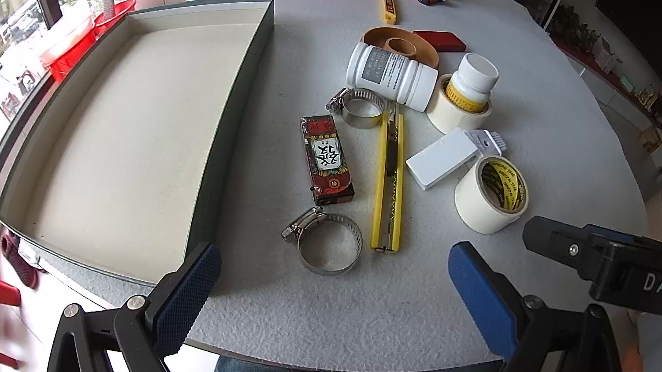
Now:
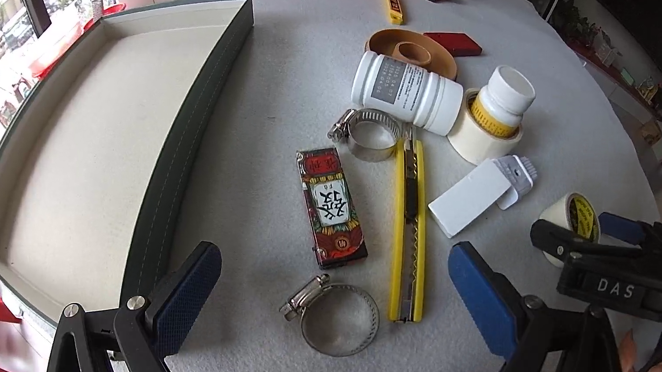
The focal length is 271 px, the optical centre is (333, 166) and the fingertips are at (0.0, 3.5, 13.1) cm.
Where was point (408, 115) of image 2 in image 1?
[391, 93]
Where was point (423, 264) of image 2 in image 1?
[400, 207]
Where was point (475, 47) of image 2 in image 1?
[460, 44]
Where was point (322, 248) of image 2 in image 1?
[318, 186]
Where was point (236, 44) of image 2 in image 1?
[263, 41]
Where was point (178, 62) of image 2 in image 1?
[211, 57]
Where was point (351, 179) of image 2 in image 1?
[343, 139]
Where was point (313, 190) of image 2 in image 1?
[312, 144]
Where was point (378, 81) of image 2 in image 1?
[367, 65]
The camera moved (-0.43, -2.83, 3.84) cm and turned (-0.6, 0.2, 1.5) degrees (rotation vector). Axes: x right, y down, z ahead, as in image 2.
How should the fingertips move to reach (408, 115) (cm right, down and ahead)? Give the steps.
Same point in image 1: (391, 93)
Lens distortion: too large to triangulate
Depth by eye ≈ 16.7 cm
Right of the camera ≈ 4.8 cm
Down from the camera ≈ -3.3 cm
From the fingertips = (right, down, depth) − fingertips = (4.8, -3.3, 16.7) − (0.0, 3.5, 13.1) = (4.8, -6.8, 3.6) cm
Between the fingers? no
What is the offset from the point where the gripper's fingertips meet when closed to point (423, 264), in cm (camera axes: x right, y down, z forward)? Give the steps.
Same point in image 1: (400, 207)
Lens distortion: too large to triangulate
Depth by eye ≈ 12.6 cm
Right of the camera ≈ 4.6 cm
Down from the camera ≈ 5.0 cm
From the fingertips = (right, down, depth) − fingertips = (4.6, 5.0, 12.6) − (0.0, 3.5, 13.1) = (4.6, 1.5, -0.5) cm
Between the fingers? maybe
